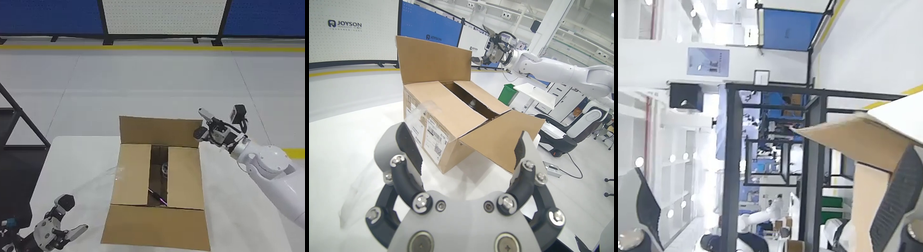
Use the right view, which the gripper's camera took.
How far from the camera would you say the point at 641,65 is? About 161 in.
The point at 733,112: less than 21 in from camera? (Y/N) N.
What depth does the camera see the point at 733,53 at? About 160 in.
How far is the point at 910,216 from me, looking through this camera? About 3 in.
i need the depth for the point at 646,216 About 4 in.
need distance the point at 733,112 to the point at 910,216 About 35 in.
